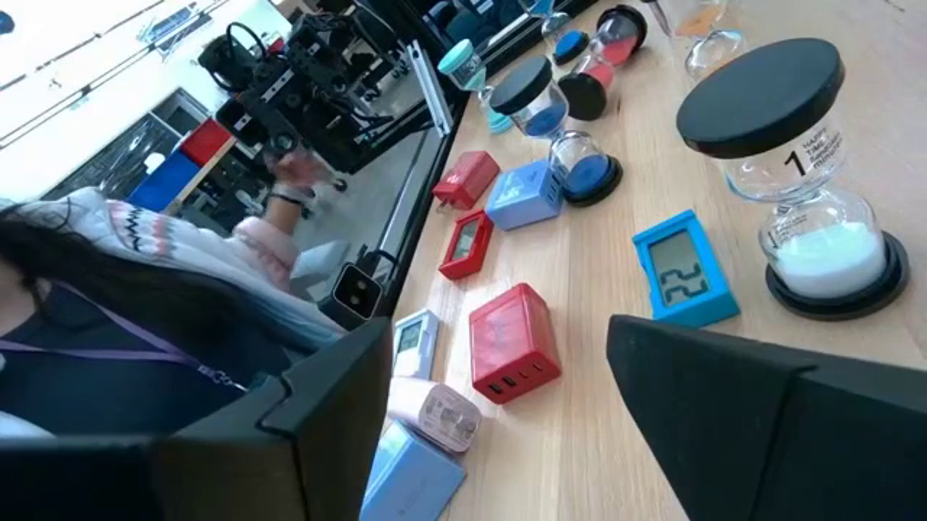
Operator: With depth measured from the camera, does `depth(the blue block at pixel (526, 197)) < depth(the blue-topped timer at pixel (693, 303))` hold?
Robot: no
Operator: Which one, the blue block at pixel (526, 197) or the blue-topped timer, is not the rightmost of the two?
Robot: the blue block
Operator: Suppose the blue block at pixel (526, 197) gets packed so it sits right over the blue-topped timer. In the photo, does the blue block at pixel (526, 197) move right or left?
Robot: right
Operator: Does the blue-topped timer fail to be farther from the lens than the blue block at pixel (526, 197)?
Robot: yes
